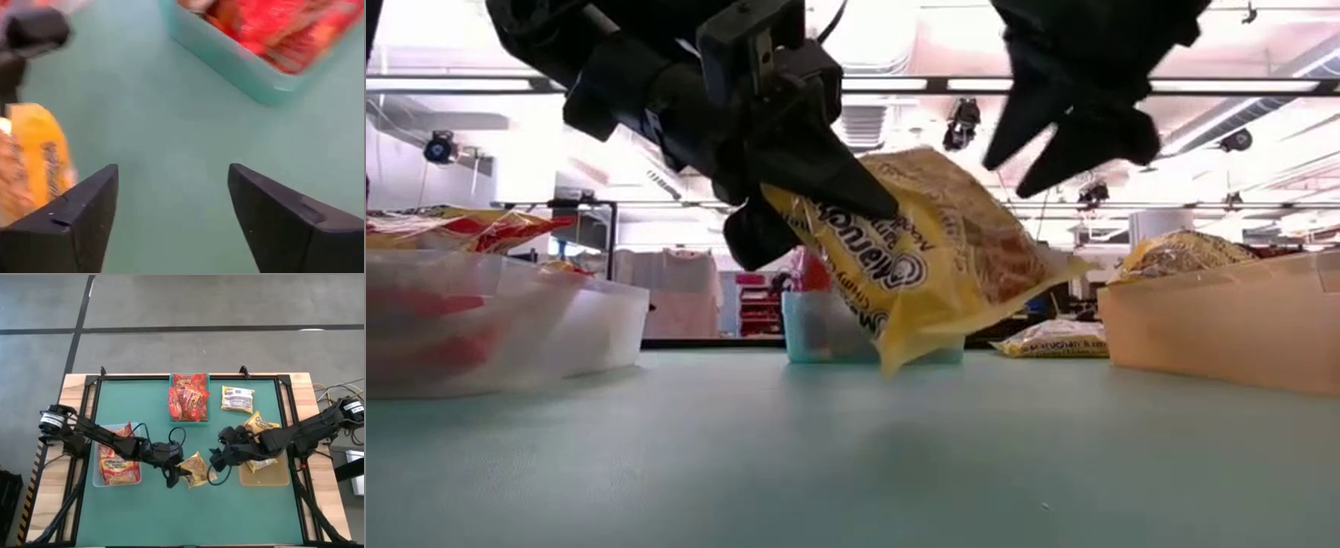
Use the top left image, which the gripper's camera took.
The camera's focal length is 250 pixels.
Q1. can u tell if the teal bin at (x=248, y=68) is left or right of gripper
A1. Right

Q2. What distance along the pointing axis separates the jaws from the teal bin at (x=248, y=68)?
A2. 14.2 centimeters

